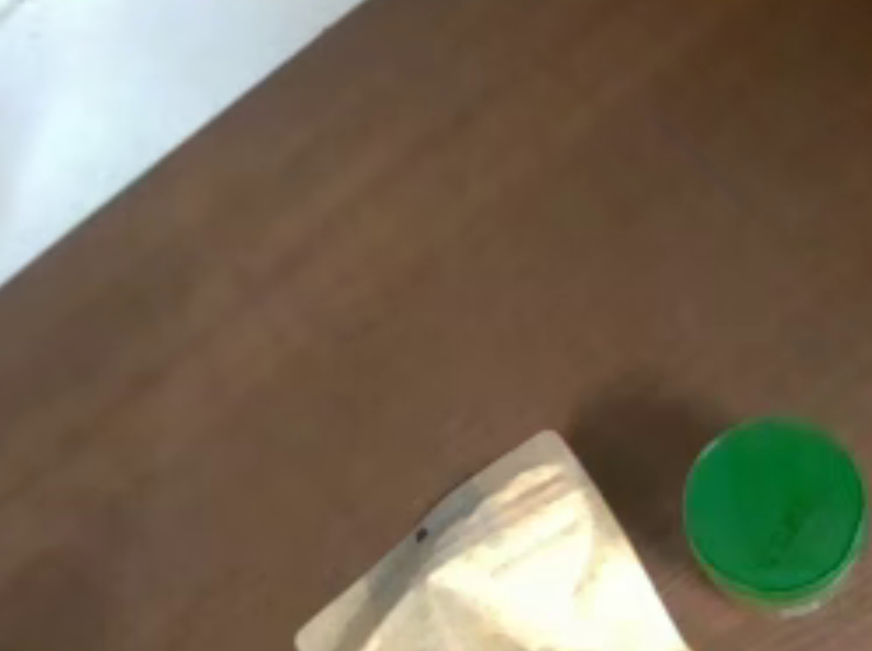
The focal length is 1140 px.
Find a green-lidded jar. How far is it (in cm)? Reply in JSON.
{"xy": [775, 484], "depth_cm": 41.6}
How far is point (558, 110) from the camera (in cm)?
57.7
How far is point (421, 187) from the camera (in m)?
0.583
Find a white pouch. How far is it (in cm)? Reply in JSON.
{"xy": [495, 642], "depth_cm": 47.1}
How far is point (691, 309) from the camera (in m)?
0.531
